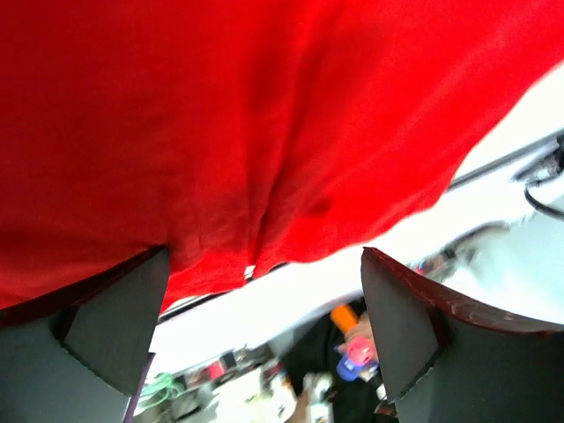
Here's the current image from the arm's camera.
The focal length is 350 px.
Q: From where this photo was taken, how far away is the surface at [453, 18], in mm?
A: 94 millimeters
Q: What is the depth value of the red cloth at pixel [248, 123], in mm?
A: 97 millimeters
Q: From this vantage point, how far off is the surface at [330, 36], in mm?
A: 84 millimeters
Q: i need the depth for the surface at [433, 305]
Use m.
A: 0.083 meters
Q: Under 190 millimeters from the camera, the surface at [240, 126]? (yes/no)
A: yes
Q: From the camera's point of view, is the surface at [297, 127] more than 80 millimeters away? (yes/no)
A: yes
